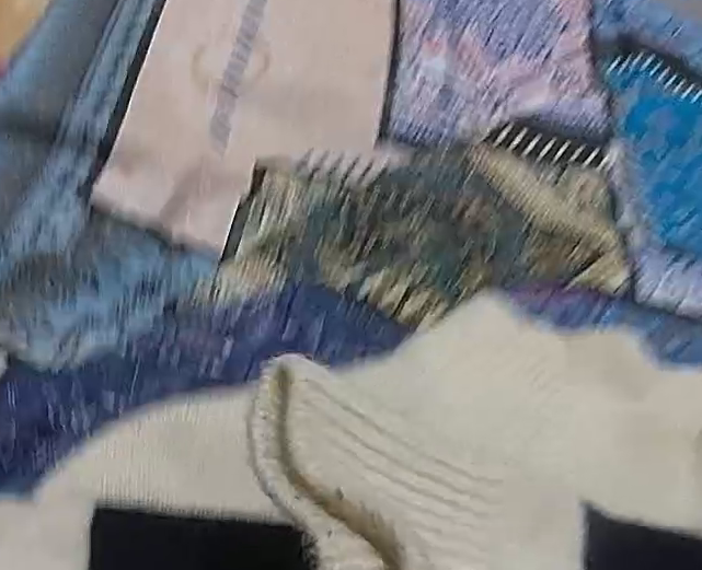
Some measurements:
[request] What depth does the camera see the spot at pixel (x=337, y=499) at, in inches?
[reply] 4.6 inches.
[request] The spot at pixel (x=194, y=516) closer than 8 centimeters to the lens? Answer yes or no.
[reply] No.
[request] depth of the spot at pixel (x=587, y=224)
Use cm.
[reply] 37.2 centimeters.
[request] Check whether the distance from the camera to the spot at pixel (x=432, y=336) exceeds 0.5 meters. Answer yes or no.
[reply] No.
